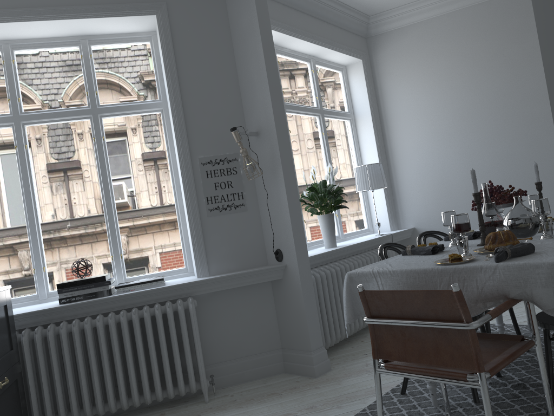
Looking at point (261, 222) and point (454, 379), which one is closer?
point (454, 379)

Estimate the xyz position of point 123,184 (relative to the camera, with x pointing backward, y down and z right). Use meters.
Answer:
(-3.86, -0.19, -1.24)

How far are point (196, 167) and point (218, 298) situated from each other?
1009 mm

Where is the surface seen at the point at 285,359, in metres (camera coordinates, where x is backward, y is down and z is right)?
(-3.68, 1.16, 0.07)

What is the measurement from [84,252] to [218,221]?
3.58 feet

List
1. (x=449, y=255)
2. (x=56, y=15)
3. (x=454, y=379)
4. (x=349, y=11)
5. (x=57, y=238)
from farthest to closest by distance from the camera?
(x=349, y=11)
(x=57, y=238)
(x=56, y=15)
(x=449, y=255)
(x=454, y=379)

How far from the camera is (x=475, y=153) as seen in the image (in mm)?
5322

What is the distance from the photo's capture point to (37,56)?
12.4 ft

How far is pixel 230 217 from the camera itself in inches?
146

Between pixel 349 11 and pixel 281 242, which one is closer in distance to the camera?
pixel 281 242

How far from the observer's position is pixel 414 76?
5551mm

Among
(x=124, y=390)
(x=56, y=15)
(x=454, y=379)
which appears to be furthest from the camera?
(x=56, y=15)

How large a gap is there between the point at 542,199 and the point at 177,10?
2.88 metres

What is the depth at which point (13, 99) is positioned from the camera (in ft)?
12.1

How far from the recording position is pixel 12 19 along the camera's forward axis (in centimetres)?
343

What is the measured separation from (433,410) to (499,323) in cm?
120

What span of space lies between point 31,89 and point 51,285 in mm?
1539

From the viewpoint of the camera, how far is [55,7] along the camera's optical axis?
3.49 metres

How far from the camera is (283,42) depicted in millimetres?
4671

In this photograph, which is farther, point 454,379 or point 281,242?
point 281,242

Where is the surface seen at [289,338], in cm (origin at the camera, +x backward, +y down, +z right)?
(-365, 100, 9)

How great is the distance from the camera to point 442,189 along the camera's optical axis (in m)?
5.48

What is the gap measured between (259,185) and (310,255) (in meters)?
0.77
